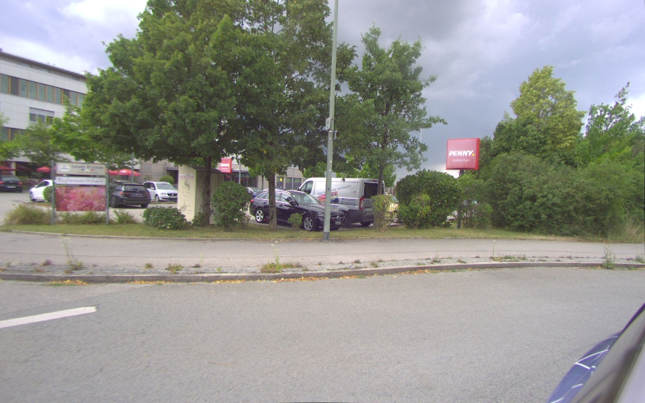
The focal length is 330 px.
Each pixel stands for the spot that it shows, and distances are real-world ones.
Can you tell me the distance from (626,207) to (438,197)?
20.0 feet

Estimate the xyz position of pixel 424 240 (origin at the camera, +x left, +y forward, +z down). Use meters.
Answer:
(-2.94, 9.23, 1.14)

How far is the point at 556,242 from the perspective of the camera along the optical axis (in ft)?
32.8

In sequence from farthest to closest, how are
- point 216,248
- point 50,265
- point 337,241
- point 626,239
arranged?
point 626,239 → point 337,241 → point 216,248 → point 50,265

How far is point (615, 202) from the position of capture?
37.1 feet

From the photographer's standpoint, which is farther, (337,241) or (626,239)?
(626,239)

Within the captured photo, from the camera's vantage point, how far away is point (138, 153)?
31.5ft

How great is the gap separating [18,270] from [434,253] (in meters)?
7.69

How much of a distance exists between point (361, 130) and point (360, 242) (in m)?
4.21

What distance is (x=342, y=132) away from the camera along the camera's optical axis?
1063 cm

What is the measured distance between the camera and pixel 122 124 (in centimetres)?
847

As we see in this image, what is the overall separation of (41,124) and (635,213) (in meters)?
45.8

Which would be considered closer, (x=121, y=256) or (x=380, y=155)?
(x=121, y=256)

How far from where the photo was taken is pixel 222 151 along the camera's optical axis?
10.2 m

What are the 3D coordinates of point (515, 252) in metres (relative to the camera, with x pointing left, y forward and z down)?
(-5.02, 8.48, 1.34)

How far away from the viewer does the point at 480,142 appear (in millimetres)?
17493

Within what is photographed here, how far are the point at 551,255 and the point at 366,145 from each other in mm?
6369

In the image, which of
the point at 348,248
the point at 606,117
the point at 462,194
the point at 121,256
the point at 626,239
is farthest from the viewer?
the point at 606,117

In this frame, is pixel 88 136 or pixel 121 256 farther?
pixel 88 136

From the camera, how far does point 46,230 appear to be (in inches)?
329

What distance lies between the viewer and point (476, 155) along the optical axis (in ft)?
55.3

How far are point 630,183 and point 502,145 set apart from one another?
21.3 feet

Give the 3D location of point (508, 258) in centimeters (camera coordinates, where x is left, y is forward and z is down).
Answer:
(-426, 747, 131)
